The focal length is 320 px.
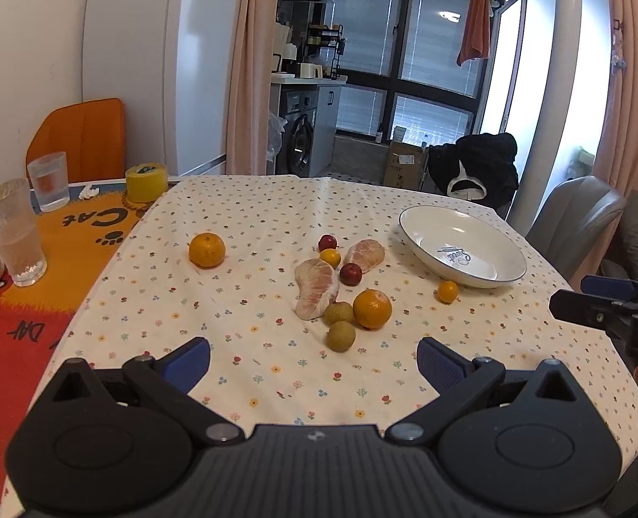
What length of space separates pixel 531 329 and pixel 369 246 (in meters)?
0.25

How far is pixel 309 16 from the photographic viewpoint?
2276mm

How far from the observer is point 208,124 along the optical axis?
106.6 centimetres

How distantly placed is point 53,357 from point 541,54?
2.09m

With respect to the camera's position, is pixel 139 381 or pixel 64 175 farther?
pixel 64 175

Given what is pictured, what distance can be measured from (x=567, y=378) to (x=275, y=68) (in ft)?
6.38

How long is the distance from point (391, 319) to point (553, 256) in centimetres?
117.7

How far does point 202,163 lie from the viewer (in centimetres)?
111.3

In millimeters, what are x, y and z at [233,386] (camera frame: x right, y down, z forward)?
(-69, 103, 233)

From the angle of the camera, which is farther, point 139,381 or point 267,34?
point 267,34

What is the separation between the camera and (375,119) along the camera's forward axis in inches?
108.93

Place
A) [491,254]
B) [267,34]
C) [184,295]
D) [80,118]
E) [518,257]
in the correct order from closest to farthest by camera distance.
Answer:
[184,295]
[518,257]
[491,254]
[80,118]
[267,34]

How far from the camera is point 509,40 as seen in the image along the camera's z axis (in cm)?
157.8

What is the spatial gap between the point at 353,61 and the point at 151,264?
9.601 ft

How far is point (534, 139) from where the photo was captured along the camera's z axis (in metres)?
1.13

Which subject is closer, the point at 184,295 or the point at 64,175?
the point at 184,295

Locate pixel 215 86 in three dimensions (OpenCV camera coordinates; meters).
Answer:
(-0.387, -0.657, 1.019)

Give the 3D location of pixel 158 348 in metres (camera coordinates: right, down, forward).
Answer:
(-0.146, 0.081, 0.252)

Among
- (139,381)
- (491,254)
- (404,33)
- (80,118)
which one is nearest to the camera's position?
(139,381)

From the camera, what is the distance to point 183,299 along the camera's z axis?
11.98 inches

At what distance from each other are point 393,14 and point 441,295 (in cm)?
297.1

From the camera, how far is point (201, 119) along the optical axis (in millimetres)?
1007

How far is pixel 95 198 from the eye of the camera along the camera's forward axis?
0.49 metres
